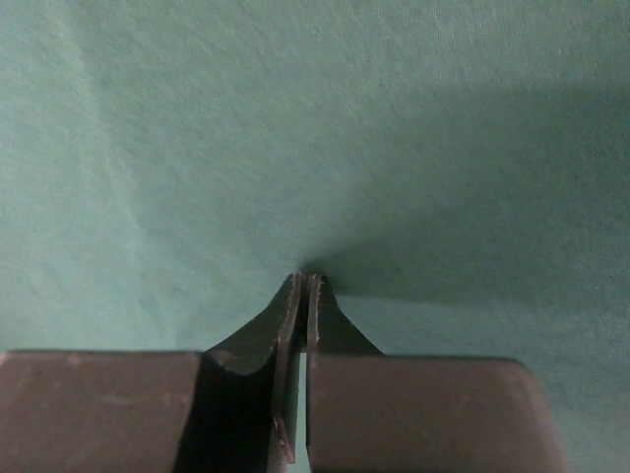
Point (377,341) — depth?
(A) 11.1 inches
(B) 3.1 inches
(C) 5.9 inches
C
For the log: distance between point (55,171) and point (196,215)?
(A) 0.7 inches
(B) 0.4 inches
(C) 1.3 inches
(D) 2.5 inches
D
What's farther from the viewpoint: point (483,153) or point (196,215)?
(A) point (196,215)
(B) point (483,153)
A
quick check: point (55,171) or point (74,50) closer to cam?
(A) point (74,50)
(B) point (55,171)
A
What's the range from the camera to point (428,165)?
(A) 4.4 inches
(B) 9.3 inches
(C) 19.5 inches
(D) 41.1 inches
A
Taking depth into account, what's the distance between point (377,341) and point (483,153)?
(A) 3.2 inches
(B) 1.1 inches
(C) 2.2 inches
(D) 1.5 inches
A
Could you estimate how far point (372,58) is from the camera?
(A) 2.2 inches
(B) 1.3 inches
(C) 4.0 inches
C
